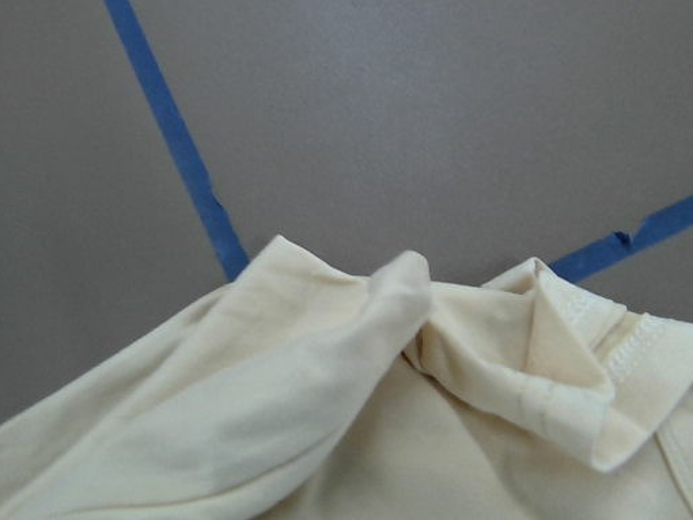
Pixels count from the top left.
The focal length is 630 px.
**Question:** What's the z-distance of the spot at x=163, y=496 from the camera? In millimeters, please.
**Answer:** Approximately 185 mm.

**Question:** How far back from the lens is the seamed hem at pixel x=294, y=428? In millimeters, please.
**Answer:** Approximately 187 mm.

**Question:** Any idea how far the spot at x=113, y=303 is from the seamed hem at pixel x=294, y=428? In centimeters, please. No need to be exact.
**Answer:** Approximately 9 cm.

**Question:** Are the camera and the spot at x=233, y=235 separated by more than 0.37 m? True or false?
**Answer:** False.

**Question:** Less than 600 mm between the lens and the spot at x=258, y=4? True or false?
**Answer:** True.

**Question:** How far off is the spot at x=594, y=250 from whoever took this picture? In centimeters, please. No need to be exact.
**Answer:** Approximately 23 cm.

